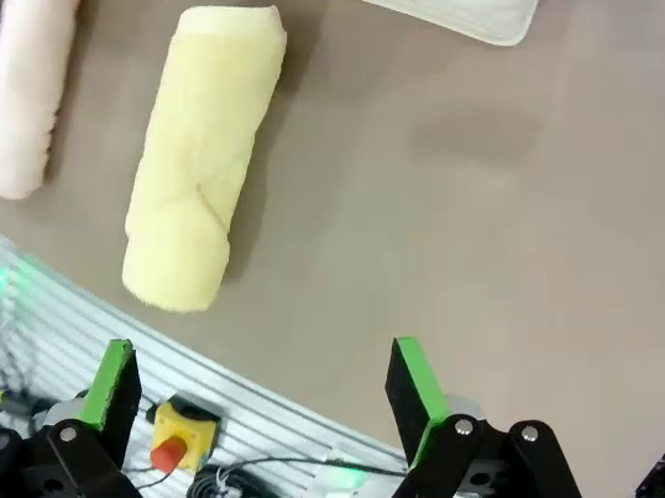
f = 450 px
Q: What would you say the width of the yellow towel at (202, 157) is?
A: Approximately 7.3cm
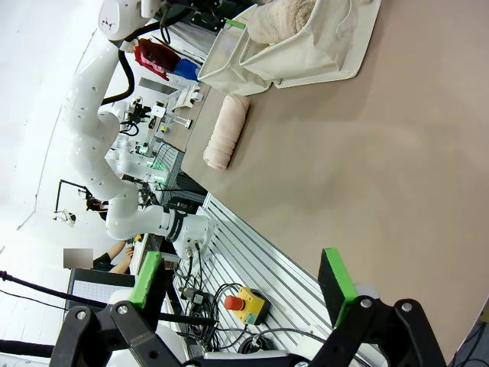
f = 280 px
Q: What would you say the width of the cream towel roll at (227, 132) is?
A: Approximately 7.3cm
